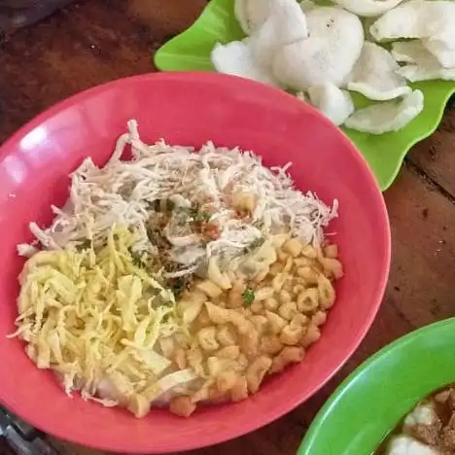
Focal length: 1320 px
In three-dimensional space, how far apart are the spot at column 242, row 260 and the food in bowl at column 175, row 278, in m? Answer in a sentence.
In the real scene, the spot at column 242, row 260 and the food in bowl at column 175, row 278 are separated by 0.032 metres, point to point.

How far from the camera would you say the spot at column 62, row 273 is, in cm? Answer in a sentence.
The spot at column 62, row 273 is at a depth of 61.7 centimetres.

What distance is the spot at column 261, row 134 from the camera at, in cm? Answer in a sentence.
The spot at column 261, row 134 appears at a camera distance of 65.3 centimetres.

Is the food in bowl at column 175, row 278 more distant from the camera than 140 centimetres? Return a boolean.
false

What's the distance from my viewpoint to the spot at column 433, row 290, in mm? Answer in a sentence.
From the lens, the spot at column 433, row 290 is about 631 millimetres away.

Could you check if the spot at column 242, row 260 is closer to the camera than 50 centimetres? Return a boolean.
false

